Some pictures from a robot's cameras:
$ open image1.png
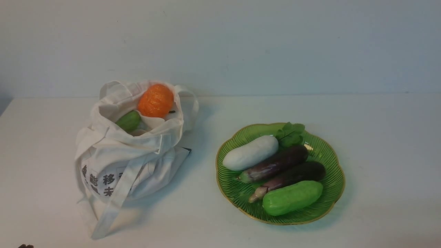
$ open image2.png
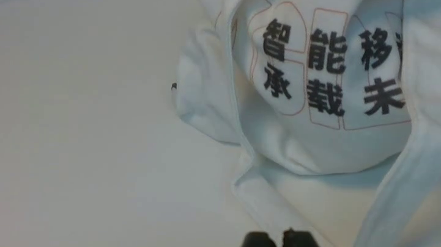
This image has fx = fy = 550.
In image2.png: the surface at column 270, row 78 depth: 26.7 centimetres
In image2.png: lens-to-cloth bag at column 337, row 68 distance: 24.2 centimetres
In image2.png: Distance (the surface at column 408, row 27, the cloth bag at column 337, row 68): 4.6 centimetres
